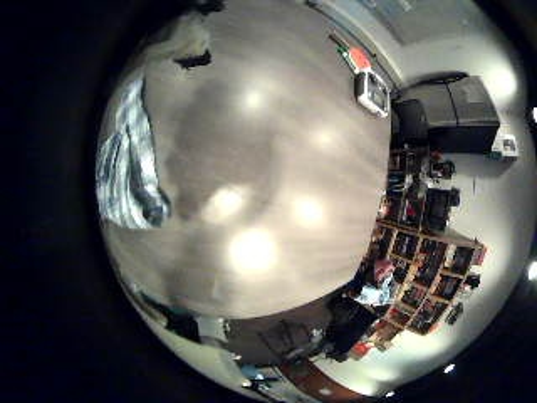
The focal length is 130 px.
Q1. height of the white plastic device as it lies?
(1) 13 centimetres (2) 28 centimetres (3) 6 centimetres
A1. (3) 6 centimetres

